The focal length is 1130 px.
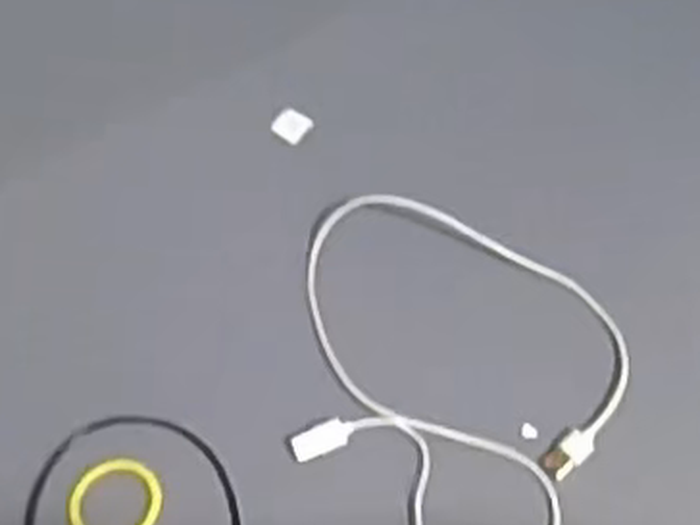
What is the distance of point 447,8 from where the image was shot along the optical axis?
0.716m

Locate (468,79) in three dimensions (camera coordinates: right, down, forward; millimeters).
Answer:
(76, -117, 716)

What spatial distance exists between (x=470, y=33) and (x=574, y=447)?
0.286 metres

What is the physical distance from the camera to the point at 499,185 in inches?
27.30

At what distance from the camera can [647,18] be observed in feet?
2.373

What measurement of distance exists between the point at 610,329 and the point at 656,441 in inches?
2.64

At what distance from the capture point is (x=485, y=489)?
565mm

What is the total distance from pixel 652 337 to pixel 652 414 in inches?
1.79

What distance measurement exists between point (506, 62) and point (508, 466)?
0.278 metres

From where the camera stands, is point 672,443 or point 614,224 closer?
point 672,443

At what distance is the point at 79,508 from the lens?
56.6 centimetres

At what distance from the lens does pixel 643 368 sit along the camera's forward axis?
23.16 inches

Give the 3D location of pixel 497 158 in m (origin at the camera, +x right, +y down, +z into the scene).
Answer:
(0.093, -0.065, 0.706)

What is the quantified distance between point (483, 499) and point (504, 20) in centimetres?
31.9

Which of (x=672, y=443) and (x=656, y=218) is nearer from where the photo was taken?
(x=672, y=443)

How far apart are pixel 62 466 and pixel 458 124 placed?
1.017 feet

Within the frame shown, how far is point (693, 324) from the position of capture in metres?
0.601

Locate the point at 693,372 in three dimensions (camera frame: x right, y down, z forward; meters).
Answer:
(0.180, 0.058, 0.585)

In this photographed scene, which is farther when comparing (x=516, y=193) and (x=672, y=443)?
(x=516, y=193)

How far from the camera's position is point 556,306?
2.026 ft

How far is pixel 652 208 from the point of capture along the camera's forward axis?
2.211ft
